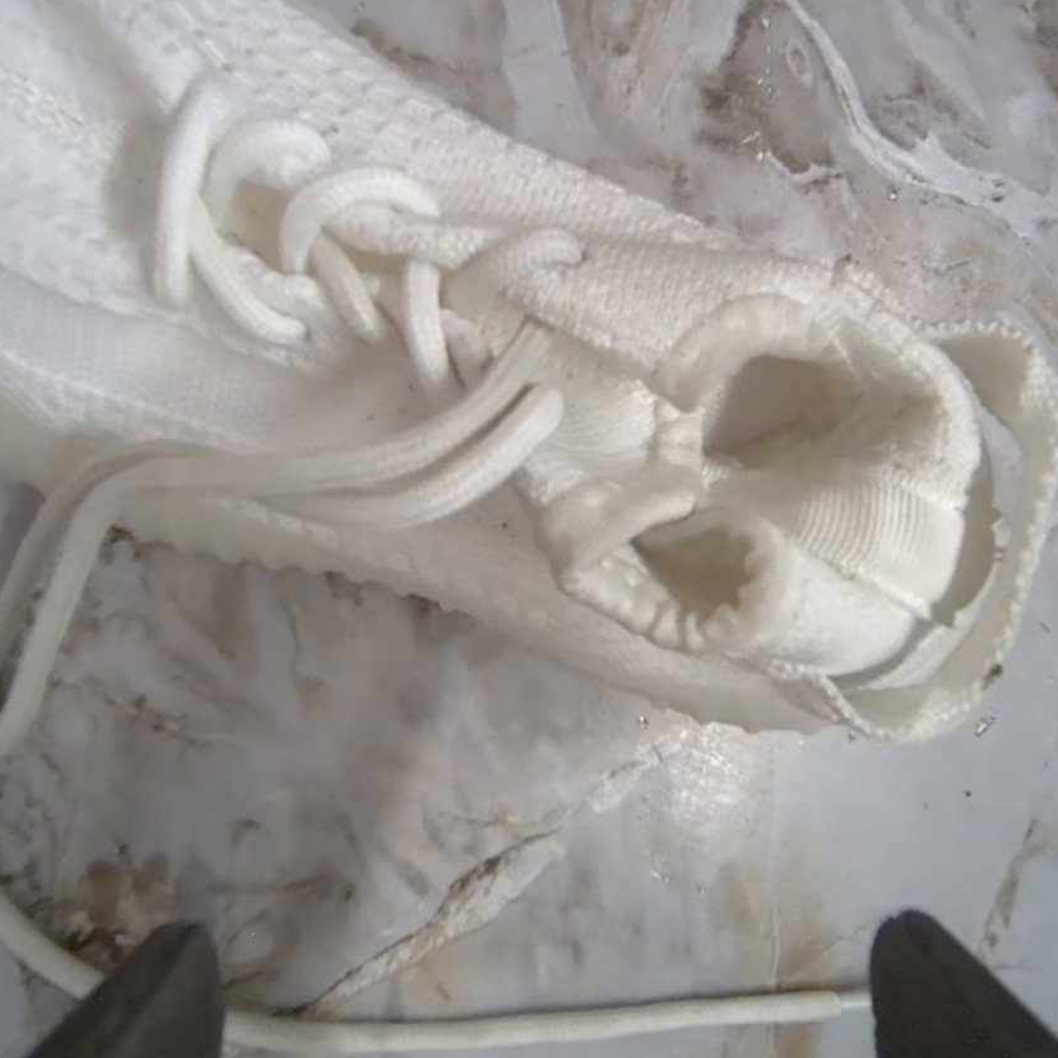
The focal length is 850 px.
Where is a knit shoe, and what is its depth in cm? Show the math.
Pixel: (100, 193)
Edges: (166, 541), (400, 75)
Apparent size = √((400 - 166)² + (541 - 75)²) = 521 px
Real size ≈ 8.4 cm
Distance from the camera = focal length · real size / apparent size = 850 · 8.4 / 521 = 13.7 cm
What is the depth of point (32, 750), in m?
0.159
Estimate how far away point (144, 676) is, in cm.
16.3
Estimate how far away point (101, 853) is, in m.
0.161
